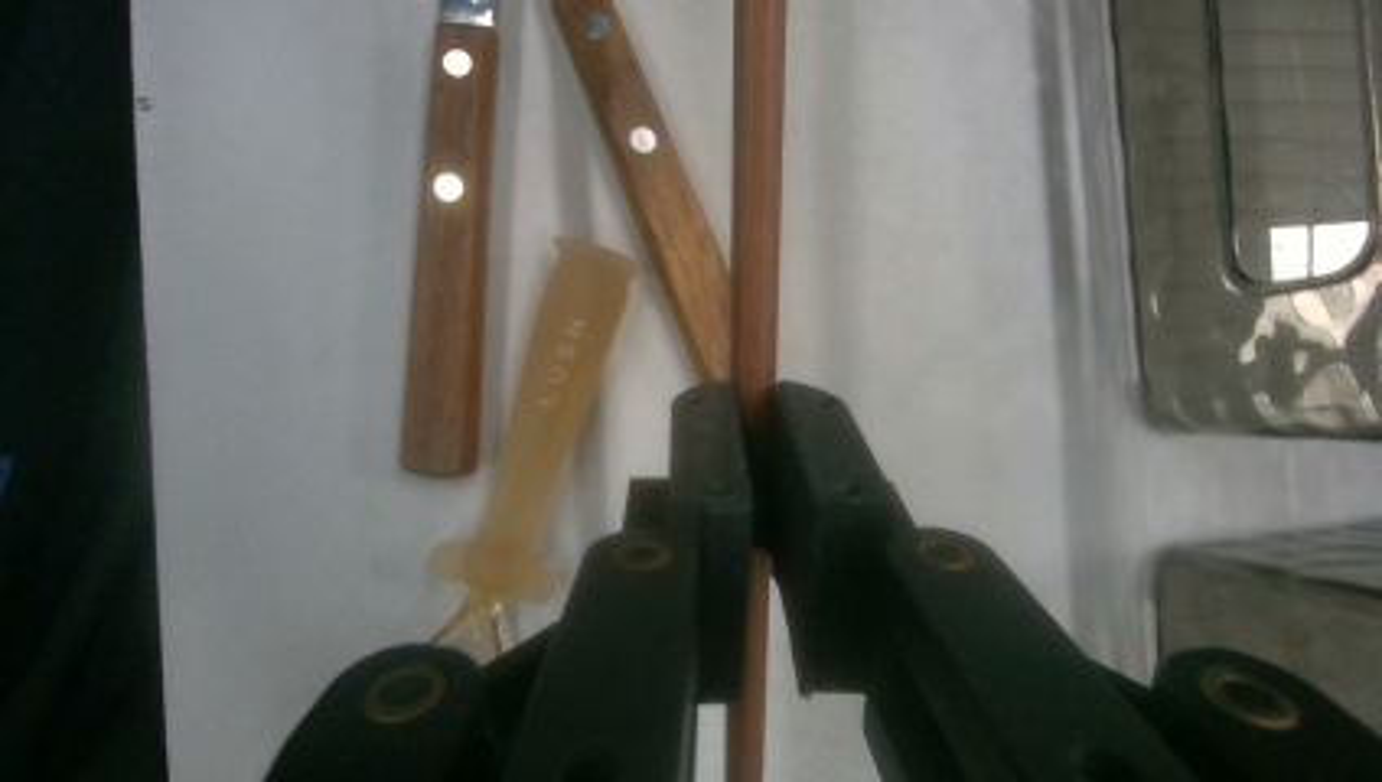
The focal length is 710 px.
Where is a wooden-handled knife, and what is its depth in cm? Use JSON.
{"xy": [454, 206], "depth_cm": 15.1}
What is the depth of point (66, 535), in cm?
16.8
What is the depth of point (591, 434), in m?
0.167
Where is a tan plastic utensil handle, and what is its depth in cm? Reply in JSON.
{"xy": [497, 562], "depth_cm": 15.3}
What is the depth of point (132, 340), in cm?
16.2
